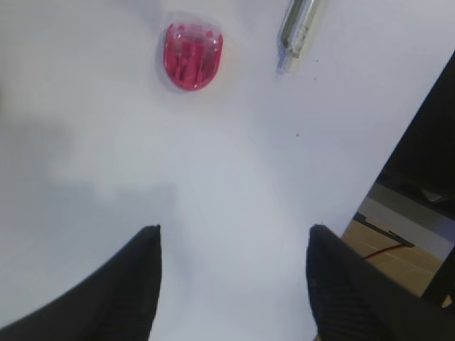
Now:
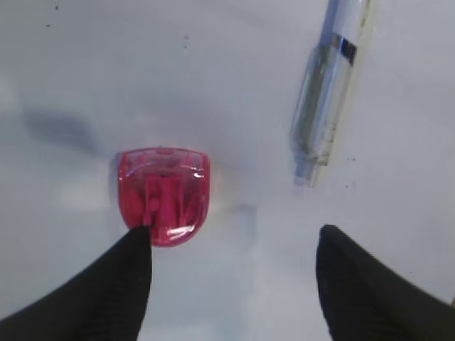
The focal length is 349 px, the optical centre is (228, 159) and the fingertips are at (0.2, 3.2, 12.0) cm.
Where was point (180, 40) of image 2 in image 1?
out of view
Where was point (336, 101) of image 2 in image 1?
[310, 11]
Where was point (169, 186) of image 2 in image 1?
[196, 51]
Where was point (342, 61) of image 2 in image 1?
out of view
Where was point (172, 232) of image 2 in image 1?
[191, 82]
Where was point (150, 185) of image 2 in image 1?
[184, 48]
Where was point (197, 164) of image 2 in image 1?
[215, 39]
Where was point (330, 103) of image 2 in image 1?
[306, 12]
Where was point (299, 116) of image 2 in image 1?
[286, 21]
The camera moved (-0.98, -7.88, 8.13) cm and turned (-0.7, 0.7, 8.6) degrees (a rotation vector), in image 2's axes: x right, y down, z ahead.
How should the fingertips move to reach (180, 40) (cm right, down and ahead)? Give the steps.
Same point in image 1: out of view, so can't triangulate
Depth ≈ 14.0 cm
Right of the camera = (x − centre x) × depth / focal length = (180 − 228) × 14.0 / 349 = -1.9 cm
Down from the camera = (y − centre y) × depth / focal length = (40 − 159) × 14.0 / 349 = -4.8 cm
From the fingertips = (right, down, depth) − fingertips = (-1.9, -4.8, 14.0) − (0.2, 3.2, 12.0) = (-2.1, -8.0, 2.0) cm
Would closing now pinch that exact spot? no
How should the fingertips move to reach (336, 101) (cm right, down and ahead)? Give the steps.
Same point in image 1: (310, 11)
Lens distortion: small
Corrected for the turn = (310, 11) rotated by (0.7, -0.7, -8.6) degrees = (283, -4)
Disparity in y = -4 − 101 = -105 px
Pixels from centre = -4 − 159 = -163 px
Depth = (focal length × move down − pixels from centre × move ahead) / disparity = (349 × (-7.88) − (-163) × 8.13) / (-105) = (-2750.12 − (-1325.19)) / (-105) = -1424.93 / (-105) = 13.6 cm
Right of the camera = (x − centre x) × depth / focal length = (336 − 228) × 13.6 / 349 = 4.2 cm
Down from the camera = (y − centre y) × depth / focal length = (101 − 159) × 13.6 / 349 = -2.3 cm
From the fingertips = (right, down, depth) − fingertips = (4.2, -2.3, 13.6) − (0.2, 3.2, 12.0) = (4.0, -5.5, 1.6) cm
Would closing now pinch that exact spot? no
